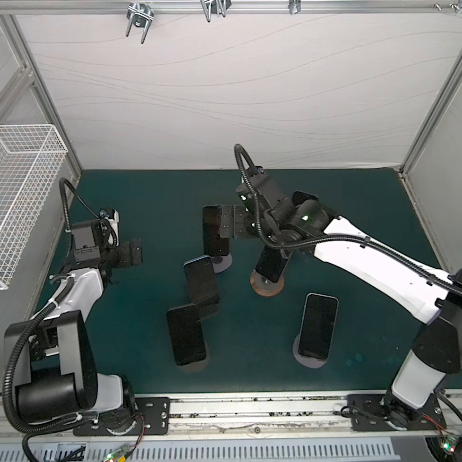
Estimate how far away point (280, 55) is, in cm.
95.2
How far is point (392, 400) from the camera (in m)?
0.665
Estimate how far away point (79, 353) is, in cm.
44.1
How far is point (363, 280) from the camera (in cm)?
52.5
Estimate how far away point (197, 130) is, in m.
1.137
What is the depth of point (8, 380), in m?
0.399
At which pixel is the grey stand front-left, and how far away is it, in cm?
(193, 368), 80.7 cm
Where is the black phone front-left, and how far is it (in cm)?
(187, 336), 77.6 cm
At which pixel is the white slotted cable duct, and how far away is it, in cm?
(70, 458), 71.8 cm
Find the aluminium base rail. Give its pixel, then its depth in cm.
(454, 415), 73.4 cm
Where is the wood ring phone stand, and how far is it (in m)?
(263, 286), 0.950 m
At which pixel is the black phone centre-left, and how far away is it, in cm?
(200, 277), 82.2 cm
